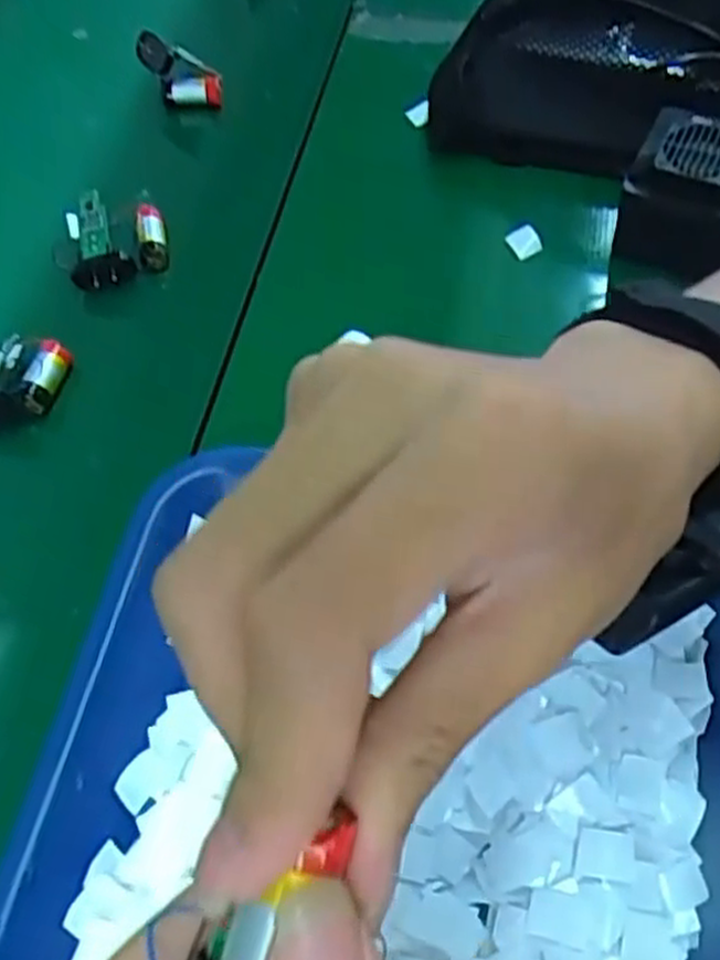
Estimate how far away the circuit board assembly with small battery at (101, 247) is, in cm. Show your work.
Endpoints: (67, 240), (169, 240)
Real size ≈ 5.5 cm
Apparent size = 169 − 67 = 102 px
Focal length ≈ 830 px
Depth = focal length × real size ÷ apparent size = 830 × 5.5 ÷ 102 = 44.8 cm
